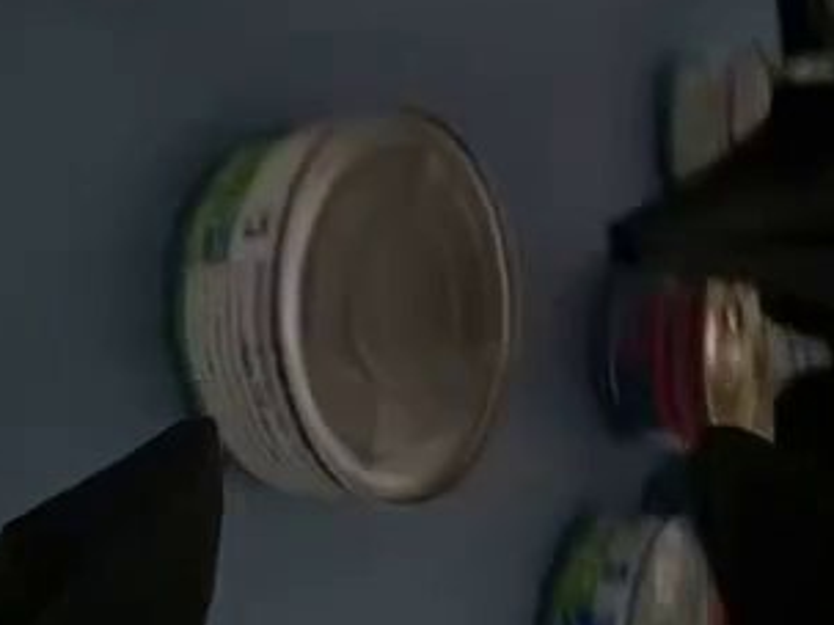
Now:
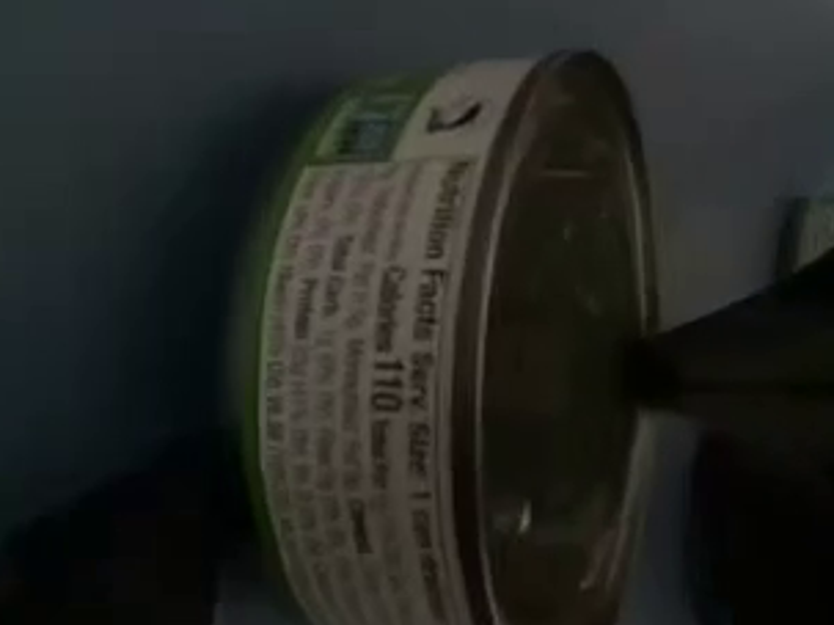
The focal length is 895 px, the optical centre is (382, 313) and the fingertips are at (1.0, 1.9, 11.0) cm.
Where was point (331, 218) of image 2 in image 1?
[209, 302]
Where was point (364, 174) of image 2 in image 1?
[218, 271]
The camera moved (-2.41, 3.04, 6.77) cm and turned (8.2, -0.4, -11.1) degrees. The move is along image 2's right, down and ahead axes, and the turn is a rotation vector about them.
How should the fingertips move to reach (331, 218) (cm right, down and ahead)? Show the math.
Same point in image 1: (209, 302)
Lens distortion: small
With the camera's turn undone = (209, 302) rotated by (-8.2, 0.4, 11.1) degrees = (207, 397)
Shift in y = 397 - 218 = 179 px
Pixels from centre = 397 - 313 = 84 px
Depth = (focal length × move down - pixels from centre × move ahead) / shift = (895 × 3.04 - 84 × 6.77) / 179 = (2720.8 - 568.68) / 179 = 2152.12 / 179 = 12.0 cm
Right of the camera = (x - centre x) × depth / focal length = (331 - 382) × 12.0 / 895 = -0.7 cm
Down from the camera = (y - centre y) × depth / focal length = (218 - 313) × 12.0 / 895 = -1.3 cm
From the fingertips = (right, down, depth) - fingertips = (-0.7, -1.3, 12.0) - (1.0, 1.9, 11.0) = (-1.7, -3.2, 1.0) cm
Between the fingers? no
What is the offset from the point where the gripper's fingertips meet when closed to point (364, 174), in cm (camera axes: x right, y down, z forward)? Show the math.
Same point in image 1: (218, 271)
Lens distortion: small
With the camera's turn undone = (218, 271) rotated by (-8.2, 0.4, 11.1) degrees = (223, 368)
Shift in y = 368 - 174 = 194 px
Pixels from centre = 368 - 313 = 55 px
Depth = (focal length × move down - pixels from centre × move ahead) / shift = (895 × 3.04 - 55 × 6.77) / 194 = (2720.8 - 372.35) / 194 = 2348.45 / 194 = 12.1 cm
Right of the camera = (x - centre x) × depth / focal length = (364 - 382) × 12.1 / 895 = -0.2 cm
Down from the camera = (y - centre y) × depth / focal length = (174 - 313) × 12.1 / 895 = -1.9 cm
From the fingertips = (right, down, depth) - fingertips = (-0.2, -1.9, 12.1) - (1.0, 1.9, 11.0) = (-1.2, -3.8, 1.1) cm
Between the fingers? no
